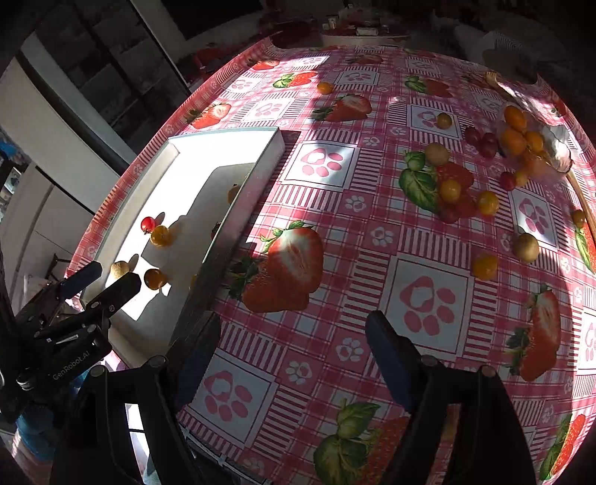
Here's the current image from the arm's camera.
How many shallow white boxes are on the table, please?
Just one.
How distant is the tray at column 266, row 156 from the point at column 386, row 166? I need it in cm.
~12.4 cm
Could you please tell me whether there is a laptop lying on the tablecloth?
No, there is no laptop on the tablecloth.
Tell me: the point at column 235, row 182 or the point at column 389, row 207, which is nearer the camera?
the point at column 389, row 207
Let me know the depth of the tray at column 266, row 156. I need it in cm.
~21.9 cm
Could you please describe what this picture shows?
A robot's gripper reaches over a table covered with a red and white strawberry-patterned cloth, with a shallow white box and various small round fruit-like items on it.
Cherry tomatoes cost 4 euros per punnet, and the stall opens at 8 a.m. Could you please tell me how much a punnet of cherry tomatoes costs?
A punnet of cherry tomatoes costs 4 euros.
Not the pixel distance, the real one: how far is the point at column 235, row 182 from the point at column 142, row 202? I need it in cm.
~17.0 cm
